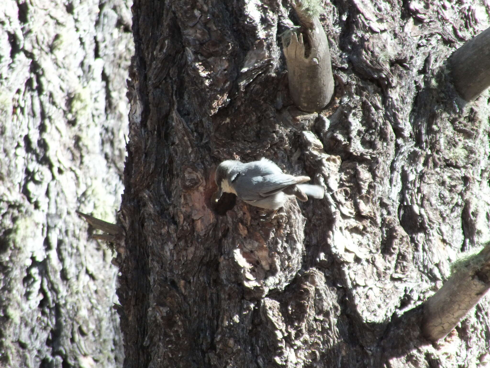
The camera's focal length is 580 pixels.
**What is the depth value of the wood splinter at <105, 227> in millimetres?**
605 mm.

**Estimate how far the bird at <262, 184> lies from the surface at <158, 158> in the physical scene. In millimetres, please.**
119 mm.

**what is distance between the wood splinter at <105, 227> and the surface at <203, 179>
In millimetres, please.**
136 mm.

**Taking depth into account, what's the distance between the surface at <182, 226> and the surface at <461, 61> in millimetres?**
305 mm.

